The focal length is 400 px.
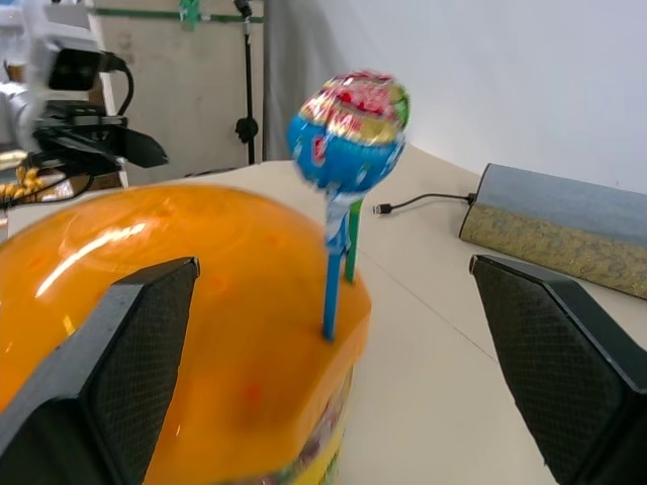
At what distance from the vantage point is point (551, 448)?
0.070m

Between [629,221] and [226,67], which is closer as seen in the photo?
[629,221]

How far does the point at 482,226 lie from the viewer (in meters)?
0.530

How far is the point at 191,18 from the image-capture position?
896 millimetres

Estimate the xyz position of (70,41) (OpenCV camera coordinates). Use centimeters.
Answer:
(-18.7, -15.0, 29.9)

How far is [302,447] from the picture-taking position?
125mm

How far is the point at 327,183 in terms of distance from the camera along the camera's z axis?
4.17 inches

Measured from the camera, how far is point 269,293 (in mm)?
131

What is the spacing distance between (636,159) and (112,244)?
2.200 ft

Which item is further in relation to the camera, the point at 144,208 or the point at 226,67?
the point at 226,67

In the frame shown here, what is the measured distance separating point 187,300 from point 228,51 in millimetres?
1039

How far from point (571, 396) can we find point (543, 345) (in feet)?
0.033

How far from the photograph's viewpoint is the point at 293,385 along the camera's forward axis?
116 millimetres

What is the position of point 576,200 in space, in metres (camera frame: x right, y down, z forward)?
(0.351, -0.054, 0.537)

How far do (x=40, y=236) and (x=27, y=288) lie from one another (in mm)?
26

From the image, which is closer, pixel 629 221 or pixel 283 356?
pixel 283 356

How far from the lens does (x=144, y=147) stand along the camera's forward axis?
1.137 feet

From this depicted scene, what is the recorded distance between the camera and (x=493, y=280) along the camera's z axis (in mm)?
93

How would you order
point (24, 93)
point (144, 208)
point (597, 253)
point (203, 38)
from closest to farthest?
point (144, 208) → point (24, 93) → point (597, 253) → point (203, 38)

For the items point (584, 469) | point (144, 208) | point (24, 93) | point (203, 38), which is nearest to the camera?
point (584, 469)

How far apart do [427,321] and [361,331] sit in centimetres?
28.3

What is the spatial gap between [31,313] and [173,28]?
0.981m

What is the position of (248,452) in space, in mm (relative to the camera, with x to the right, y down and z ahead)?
(-19, 57, 106)
